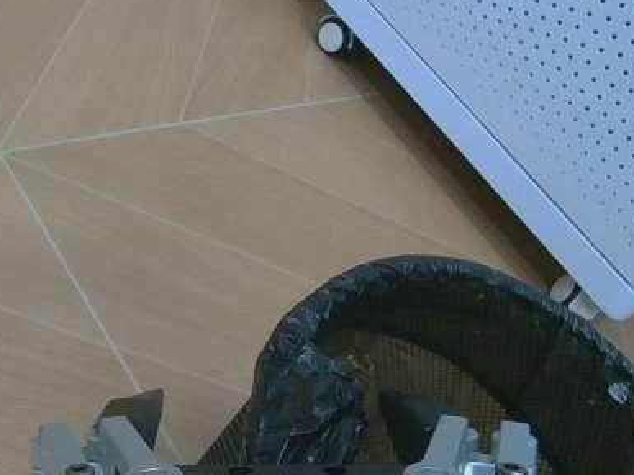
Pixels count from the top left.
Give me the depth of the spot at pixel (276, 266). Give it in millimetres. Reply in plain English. About 611 mm from the camera.
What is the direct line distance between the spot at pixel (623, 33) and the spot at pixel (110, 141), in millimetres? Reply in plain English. Roughly 512 mm in a straight line.
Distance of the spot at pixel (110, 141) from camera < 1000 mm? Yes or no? yes
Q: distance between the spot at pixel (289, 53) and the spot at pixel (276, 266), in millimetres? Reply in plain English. approx 371 mm
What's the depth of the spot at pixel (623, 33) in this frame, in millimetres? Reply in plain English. 675 mm from the camera.
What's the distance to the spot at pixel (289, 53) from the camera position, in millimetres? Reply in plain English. Looks like 864 mm.
